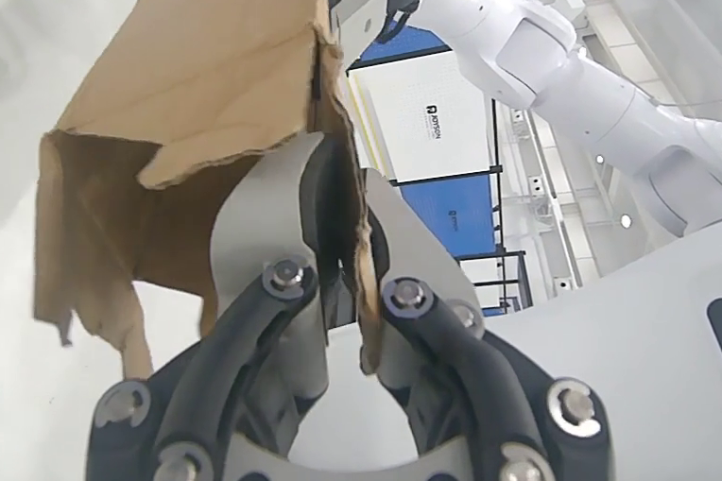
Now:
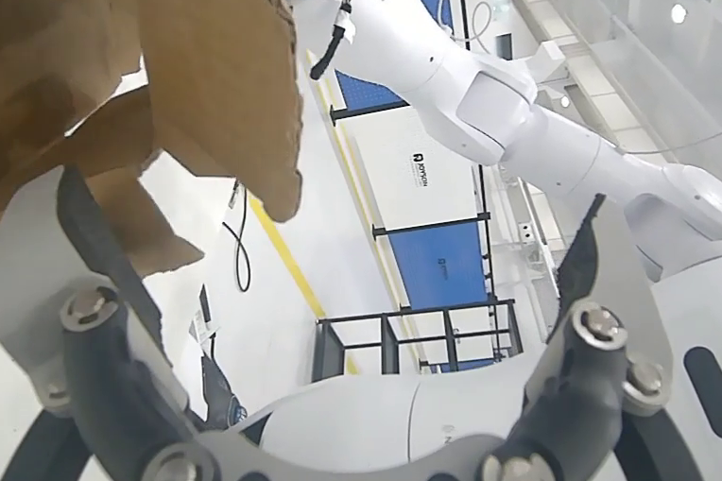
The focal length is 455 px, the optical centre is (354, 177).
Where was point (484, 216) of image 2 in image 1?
[496, 169]
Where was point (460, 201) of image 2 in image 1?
[472, 154]
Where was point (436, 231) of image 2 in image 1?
[447, 183]
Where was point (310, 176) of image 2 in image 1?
hidden
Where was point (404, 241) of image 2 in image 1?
[416, 193]
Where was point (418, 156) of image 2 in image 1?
[431, 108]
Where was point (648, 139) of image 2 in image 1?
[667, 92]
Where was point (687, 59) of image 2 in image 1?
[712, 9]
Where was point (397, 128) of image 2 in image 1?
[414, 79]
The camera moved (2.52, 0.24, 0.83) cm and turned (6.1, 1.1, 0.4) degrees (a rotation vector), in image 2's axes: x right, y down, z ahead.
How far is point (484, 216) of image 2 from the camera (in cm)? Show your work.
Match in image 1: (496, 169)
Lens distortion: small
With the camera's turn undone = (496, 169) rotated by (-6.1, -1.1, -0.4) degrees = (487, 216)
Disparity in x = 487 - 484 = 3 px, too small to triangulate
Depth ≈ 389.1 cm
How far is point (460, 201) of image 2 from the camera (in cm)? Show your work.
Match in image 1: (472, 154)
Lens distortion: small
With the camera's turn undone = (472, 154) rotated by (-6.1, -1.1, -0.4) degrees = (463, 202)
Disparity in x = 463 - 460 = 3 px, too small to triangulate
Depth ≈ 401.2 cm
